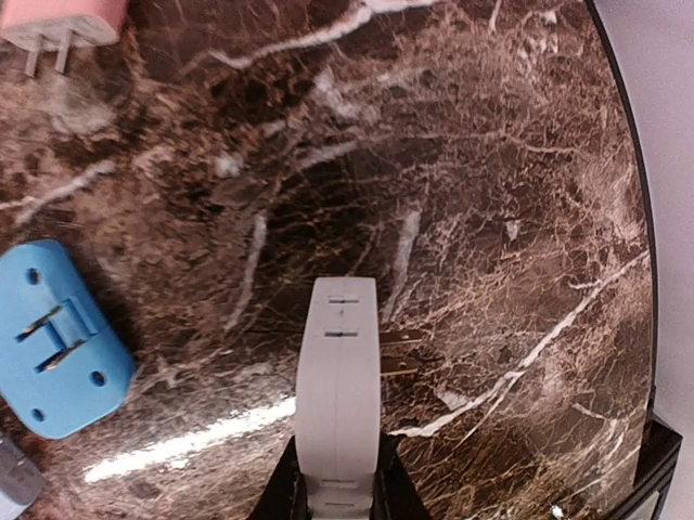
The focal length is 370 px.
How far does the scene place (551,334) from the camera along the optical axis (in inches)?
6.06

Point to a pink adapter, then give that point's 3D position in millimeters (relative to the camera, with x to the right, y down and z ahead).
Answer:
(65, 22), at (-83, -73, 75)

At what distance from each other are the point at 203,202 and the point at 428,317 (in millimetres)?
92

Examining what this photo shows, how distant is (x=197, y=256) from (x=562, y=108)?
16.4 cm

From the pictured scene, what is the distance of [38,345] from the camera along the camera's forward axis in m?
0.09

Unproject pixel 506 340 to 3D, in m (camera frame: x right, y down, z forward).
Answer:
(0.074, 0.035, 0.148)

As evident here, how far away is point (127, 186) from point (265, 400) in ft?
0.30

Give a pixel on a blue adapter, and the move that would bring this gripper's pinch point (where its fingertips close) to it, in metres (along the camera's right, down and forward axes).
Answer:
[60,341], offset (-0.092, -0.025, 0.004)

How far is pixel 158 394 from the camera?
0.399 feet

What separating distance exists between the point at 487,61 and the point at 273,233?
0.356 ft

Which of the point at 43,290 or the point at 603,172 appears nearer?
the point at 43,290

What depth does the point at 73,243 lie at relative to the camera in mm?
107

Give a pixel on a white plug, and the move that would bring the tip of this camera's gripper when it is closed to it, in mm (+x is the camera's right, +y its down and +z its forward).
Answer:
[338, 391], offset (0, -27, -25)

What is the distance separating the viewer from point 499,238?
0.14 metres

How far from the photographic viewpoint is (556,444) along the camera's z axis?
171 millimetres

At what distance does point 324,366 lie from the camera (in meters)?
0.07

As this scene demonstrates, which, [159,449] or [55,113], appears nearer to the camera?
[55,113]

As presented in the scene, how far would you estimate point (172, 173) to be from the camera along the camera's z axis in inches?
4.38

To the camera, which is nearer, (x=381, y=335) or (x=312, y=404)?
(x=312, y=404)

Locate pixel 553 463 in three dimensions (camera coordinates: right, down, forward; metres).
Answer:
(0.130, 0.121, 0.174)
